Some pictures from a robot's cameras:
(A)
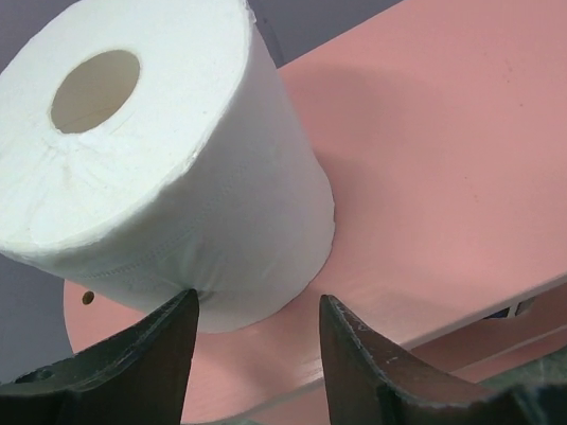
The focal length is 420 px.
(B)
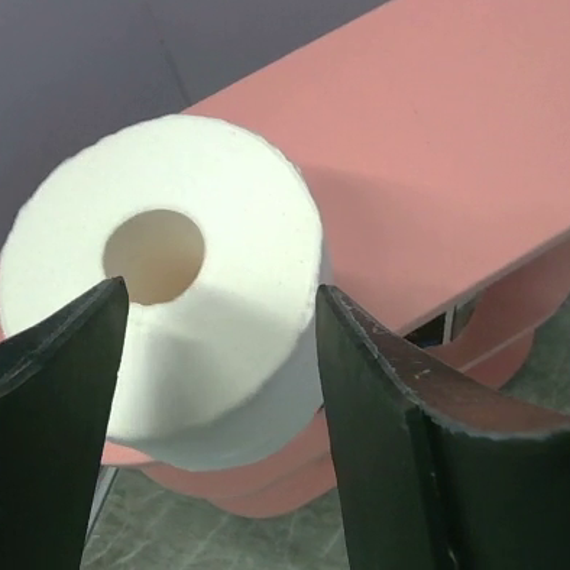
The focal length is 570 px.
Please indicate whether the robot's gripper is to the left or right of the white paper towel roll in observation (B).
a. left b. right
b
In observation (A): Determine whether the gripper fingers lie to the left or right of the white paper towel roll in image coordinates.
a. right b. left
a
